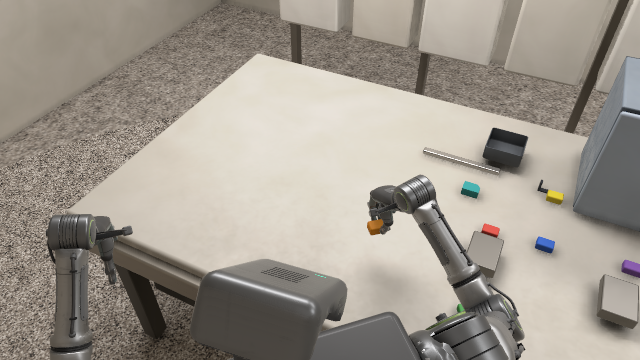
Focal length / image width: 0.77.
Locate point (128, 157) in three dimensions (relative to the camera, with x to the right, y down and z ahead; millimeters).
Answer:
(-1173, -138, 3036)

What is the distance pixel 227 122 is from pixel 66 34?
6.653 ft

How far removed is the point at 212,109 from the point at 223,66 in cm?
191.5

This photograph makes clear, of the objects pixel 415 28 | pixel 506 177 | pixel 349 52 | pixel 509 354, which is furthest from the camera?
pixel 349 52

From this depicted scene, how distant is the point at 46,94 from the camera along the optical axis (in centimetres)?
332.4

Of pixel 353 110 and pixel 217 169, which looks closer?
pixel 217 169

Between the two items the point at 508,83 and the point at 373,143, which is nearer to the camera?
the point at 373,143

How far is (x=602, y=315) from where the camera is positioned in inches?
51.13

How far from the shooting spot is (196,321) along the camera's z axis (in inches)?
14.90

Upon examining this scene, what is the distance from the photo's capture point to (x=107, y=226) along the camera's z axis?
3.742 feet

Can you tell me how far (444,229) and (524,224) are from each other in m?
0.604

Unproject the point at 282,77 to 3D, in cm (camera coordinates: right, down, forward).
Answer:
(-16.9, -46.3, 224.0)

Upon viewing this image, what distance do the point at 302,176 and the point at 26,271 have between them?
5.170ft

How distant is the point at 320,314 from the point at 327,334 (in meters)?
0.251

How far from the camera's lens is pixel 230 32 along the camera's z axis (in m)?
4.275

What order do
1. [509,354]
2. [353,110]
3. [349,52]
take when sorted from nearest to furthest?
1. [509,354]
2. [353,110]
3. [349,52]

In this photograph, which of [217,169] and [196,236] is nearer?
[196,236]

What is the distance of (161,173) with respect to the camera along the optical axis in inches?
69.22

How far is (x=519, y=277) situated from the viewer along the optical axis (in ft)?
4.691

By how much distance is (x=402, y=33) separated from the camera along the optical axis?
2.383 m

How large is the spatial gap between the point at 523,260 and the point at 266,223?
2.593 ft

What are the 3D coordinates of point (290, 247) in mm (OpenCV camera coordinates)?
(-90, 206, 1510)

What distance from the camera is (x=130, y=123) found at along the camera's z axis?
3295 millimetres
